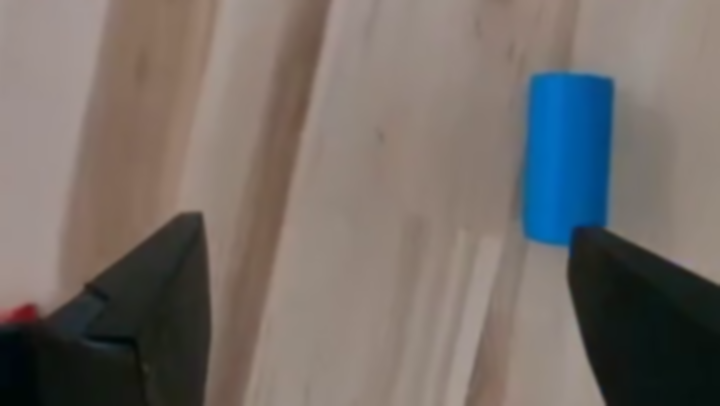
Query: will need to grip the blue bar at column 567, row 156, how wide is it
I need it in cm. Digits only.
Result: 3.0
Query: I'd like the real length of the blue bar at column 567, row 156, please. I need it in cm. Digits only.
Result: 6.3
